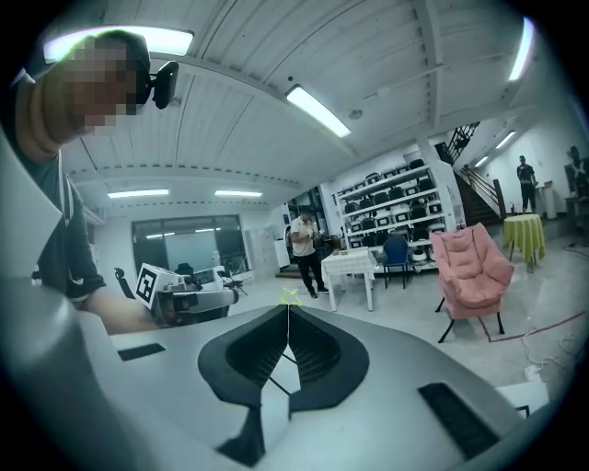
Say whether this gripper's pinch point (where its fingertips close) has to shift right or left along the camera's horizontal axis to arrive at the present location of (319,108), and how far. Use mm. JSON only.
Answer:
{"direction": "right", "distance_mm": 313}

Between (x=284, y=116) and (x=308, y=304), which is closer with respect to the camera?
(x=284, y=116)

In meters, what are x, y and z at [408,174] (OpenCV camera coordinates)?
(2.050, -1.085, 1.938)

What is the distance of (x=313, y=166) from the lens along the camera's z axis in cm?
327.0

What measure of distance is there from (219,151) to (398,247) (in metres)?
3.47

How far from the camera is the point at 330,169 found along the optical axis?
341.5cm

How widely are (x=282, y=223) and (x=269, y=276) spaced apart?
7.206 ft

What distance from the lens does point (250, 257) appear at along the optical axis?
184.79 inches

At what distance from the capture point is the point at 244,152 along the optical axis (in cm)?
223.0

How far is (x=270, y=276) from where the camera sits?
15.609ft

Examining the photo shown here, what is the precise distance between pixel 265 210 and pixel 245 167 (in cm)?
265.1

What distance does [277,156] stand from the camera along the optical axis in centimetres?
260.0

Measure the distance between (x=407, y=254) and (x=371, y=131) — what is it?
7.636 feet

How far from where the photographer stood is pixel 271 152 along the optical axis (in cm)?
241.8

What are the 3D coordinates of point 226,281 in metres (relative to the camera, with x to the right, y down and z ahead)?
(-1.734, 1.231, 3.366)

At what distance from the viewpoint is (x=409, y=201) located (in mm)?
2113

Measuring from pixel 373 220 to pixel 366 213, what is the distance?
44.9 cm

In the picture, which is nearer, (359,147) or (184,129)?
(184,129)

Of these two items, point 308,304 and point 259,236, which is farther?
point 259,236

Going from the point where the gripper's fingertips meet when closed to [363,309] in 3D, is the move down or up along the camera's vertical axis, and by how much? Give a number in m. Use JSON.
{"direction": "down", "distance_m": 0.933}

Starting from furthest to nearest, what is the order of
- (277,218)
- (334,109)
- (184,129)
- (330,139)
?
(277,218), (330,139), (334,109), (184,129)

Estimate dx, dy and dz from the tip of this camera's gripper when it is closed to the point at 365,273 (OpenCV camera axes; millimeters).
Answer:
(880, 407, 1415)

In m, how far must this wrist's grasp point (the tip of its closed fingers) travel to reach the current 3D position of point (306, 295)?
2.75

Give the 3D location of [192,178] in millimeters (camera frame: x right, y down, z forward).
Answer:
(-1912, -1098, 2219)

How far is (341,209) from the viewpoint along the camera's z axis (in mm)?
3201

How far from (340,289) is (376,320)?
1.19 m

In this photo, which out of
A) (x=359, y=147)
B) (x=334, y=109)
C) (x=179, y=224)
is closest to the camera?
(x=334, y=109)
